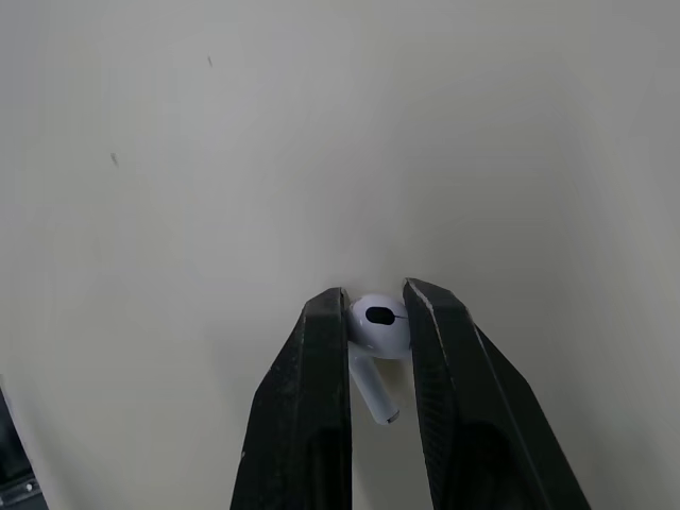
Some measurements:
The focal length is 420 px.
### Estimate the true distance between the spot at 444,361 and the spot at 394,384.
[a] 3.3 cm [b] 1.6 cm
a

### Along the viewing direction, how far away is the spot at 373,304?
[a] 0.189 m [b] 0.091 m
b

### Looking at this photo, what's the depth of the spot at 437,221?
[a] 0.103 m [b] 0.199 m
a

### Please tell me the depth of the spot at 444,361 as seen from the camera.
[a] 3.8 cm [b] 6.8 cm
b

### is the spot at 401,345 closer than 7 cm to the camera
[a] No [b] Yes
a

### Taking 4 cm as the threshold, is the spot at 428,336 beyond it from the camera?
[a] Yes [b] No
a

